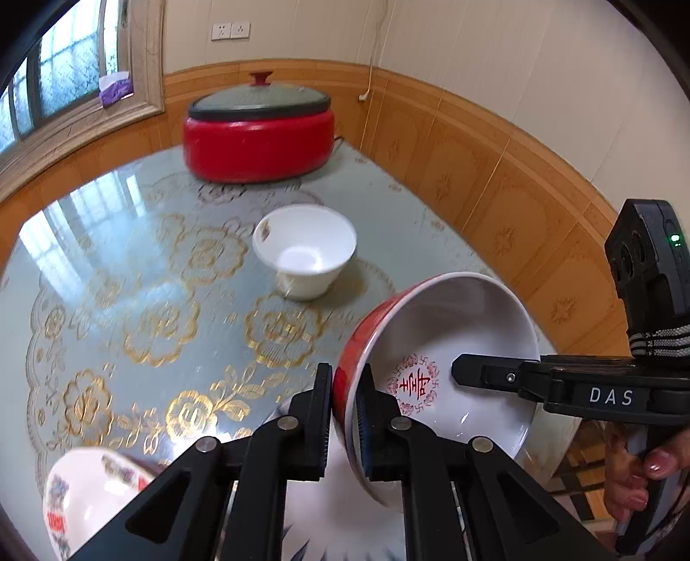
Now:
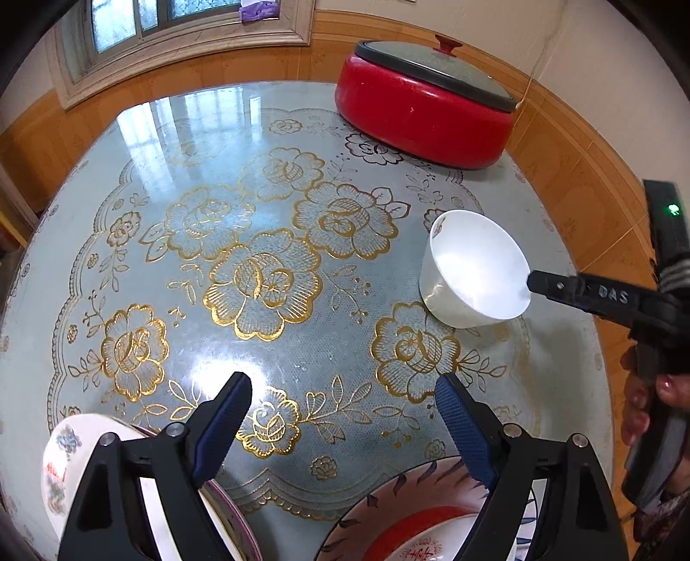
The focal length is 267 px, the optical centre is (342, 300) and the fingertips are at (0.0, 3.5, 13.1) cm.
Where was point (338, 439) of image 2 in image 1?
[245, 413]
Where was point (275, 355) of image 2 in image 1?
[180, 368]
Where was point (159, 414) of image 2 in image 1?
[118, 447]
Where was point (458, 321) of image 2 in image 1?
[309, 291]
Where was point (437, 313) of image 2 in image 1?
[291, 293]
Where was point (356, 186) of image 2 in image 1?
[210, 226]
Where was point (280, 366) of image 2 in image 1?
[186, 374]
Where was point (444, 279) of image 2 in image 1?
[279, 265]
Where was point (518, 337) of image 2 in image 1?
[378, 285]
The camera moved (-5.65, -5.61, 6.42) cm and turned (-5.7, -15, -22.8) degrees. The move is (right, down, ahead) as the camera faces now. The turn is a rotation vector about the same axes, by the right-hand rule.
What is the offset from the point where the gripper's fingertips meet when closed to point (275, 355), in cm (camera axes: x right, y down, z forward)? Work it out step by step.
Match in image 1: (180, 368)
Lens distortion: noticeable, but triangulation still works here
With the camera's turn undone = (180, 368) rotated by (5.7, 15, 22.8) degrees = (257, 288)
Shift in y = 288 - 355 = -67 px
Pixels from centre = 288 - 300 = -12 px
Depth = (focal length · move down - pixels from centre · move ahead) / shift = (267 · (-5.61) - (-12) · 6.42) / (-67) = (-1497.87 - (-77.04)) / (-67) = -1420.83 / (-67) = 21.2 cm
Right of the camera ≈ -5.6 cm
Down from the camera ≈ 4.6 cm
From the fingertips = (right, down, depth) - fingertips = (-5.6, 4.6, 21.2) - (0.0, 3.5, 13.1) = (-5.6, 1.1, 8.1) cm
Between the fingers? no
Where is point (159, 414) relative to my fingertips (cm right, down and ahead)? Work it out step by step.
Match in image 1: (118, 447)
Lens distortion: too large to triangulate
Estimated depth ≈ 16.2 cm
Right of the camera ≈ -14.8 cm
Down from the camera ≈ 9.2 cm
From the fingertips = (right, down, depth) - fingertips = (-14.8, 9.2, 16.2) - (0.0, 3.5, 13.1) = (-14.8, 5.7, 3.1) cm
Between the fingers? no
